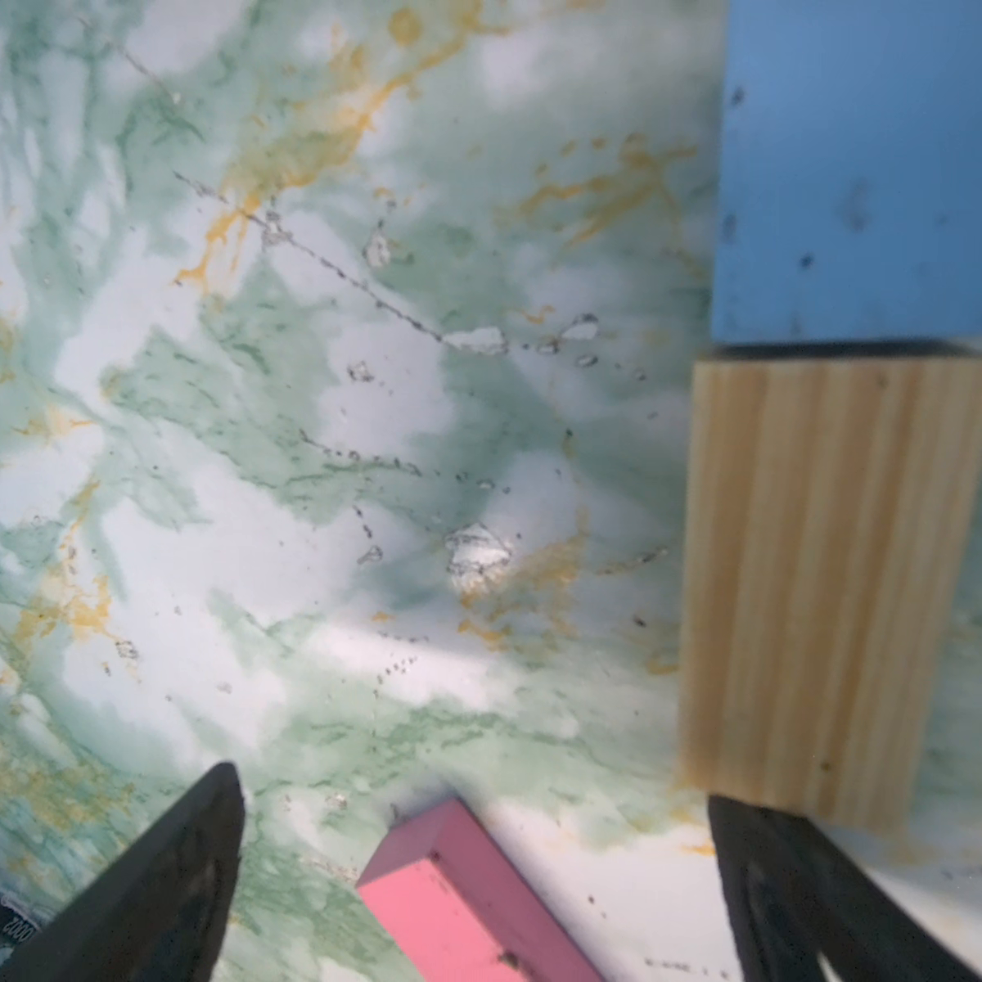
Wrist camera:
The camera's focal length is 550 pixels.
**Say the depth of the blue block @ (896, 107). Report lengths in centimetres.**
About 5.2 centimetres.

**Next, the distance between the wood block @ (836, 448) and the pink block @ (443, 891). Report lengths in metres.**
About 0.107 metres.

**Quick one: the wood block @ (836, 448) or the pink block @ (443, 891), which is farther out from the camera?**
The pink block.

